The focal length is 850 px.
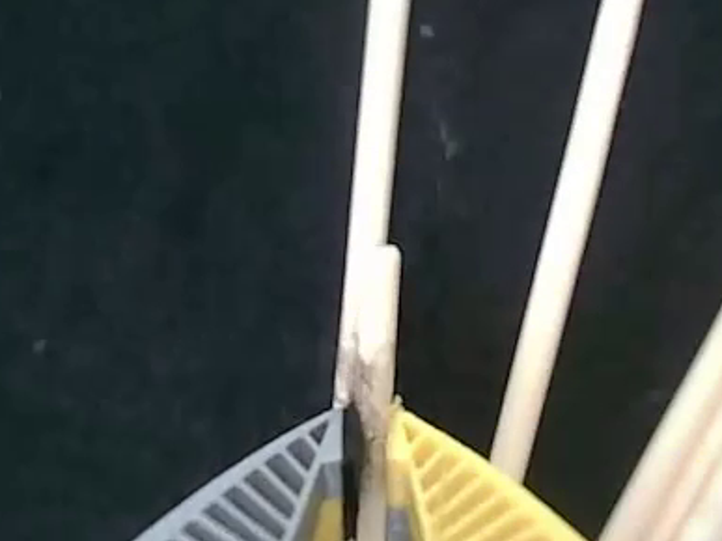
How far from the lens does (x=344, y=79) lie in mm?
120

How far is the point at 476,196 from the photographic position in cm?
12.2

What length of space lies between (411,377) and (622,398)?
0.032 metres

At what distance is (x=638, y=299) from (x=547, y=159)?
0.98 inches

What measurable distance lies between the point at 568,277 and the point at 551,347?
1.1 cm

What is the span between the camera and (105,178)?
124 mm

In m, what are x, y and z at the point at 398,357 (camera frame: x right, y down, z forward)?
(0.006, 0.013, 0.126)

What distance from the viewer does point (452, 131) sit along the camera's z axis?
12.0cm

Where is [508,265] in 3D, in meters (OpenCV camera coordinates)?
(0.022, -0.001, 0.123)

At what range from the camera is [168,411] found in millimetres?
131

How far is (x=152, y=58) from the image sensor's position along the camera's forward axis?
0.121 meters

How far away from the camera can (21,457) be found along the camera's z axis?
133 mm

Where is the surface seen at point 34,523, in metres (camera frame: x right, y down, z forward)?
(-0.051, 0.040, 0.136)

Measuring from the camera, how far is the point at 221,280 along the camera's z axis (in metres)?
0.126

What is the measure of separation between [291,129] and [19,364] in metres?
0.055

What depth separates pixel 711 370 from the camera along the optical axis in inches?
4.81

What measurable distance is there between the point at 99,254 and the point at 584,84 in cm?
7.4

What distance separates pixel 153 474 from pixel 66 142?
0.052 meters
